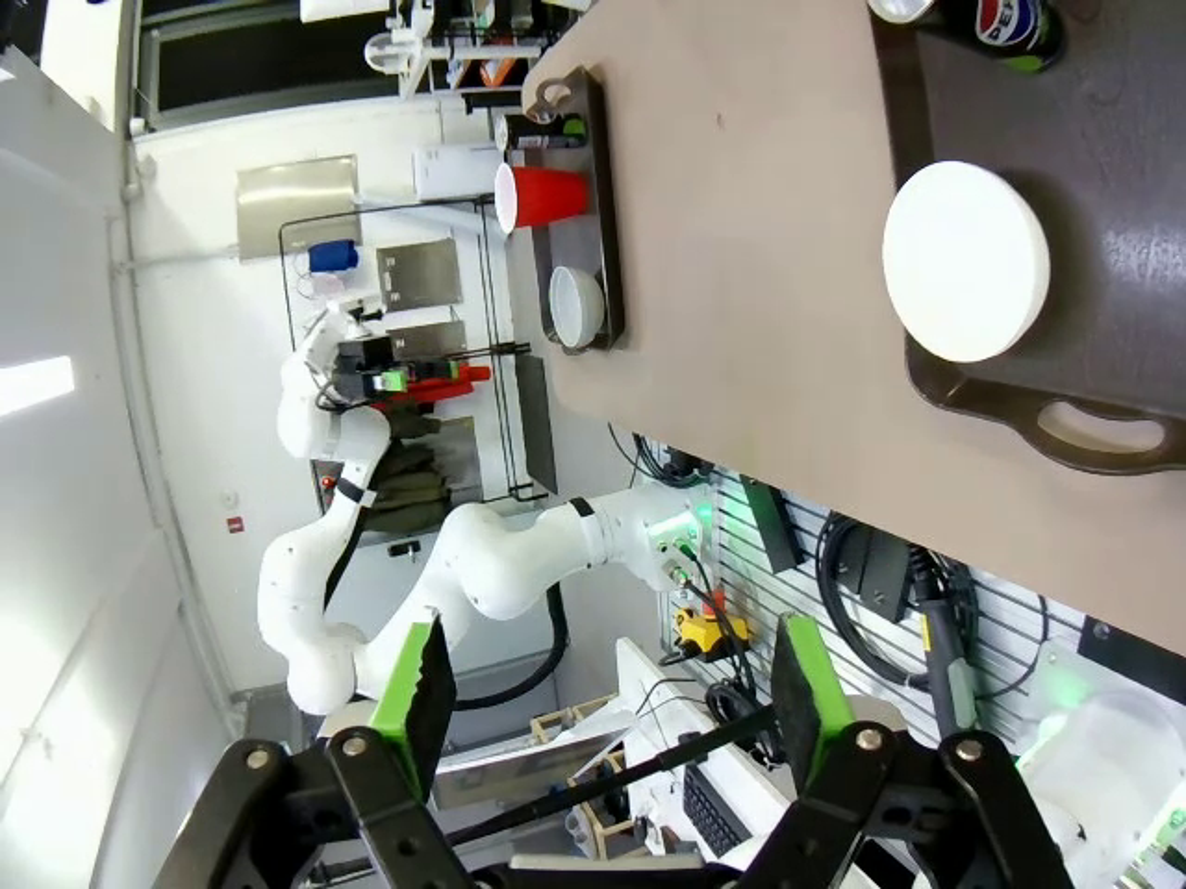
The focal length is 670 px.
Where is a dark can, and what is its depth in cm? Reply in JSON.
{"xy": [1020, 32], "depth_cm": 23.7}
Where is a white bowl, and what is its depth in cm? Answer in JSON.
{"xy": [575, 295], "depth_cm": 88.8}
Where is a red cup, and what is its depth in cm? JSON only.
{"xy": [532, 195], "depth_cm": 83.7}
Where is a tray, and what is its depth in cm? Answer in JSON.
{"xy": [1085, 137], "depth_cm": 26.7}
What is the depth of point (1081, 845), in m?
0.368
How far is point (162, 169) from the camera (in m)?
3.374
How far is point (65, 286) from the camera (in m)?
2.715
